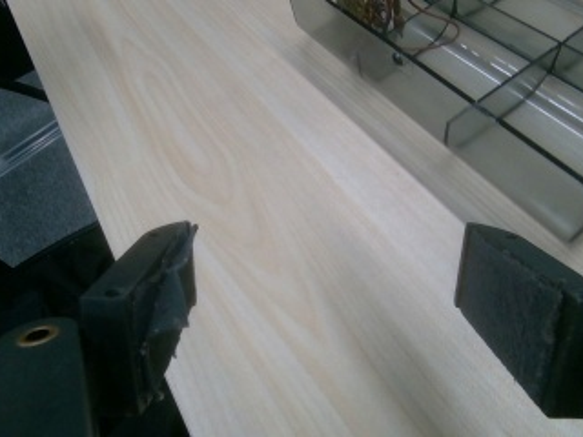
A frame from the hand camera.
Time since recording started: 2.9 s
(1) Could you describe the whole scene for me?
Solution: A light wood-grain table runs diagonally through the view, with worn dark gripper fingers at the lower left and right. A see-through container with dividers sits at the upper right, holding some thin reddish-brown wires in one compartment. Past the table's left edge, a dark grey floor is visible.
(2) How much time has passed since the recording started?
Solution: 2.9 seconds have passed since the recording started.
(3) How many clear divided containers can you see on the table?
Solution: There is one clear divided container.
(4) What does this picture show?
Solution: It shows a pale wood-grain tabletop seen between two dark gripper fingers, with part of a clear divided container at the top right.
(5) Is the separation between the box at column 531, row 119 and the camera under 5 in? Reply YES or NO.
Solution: NO
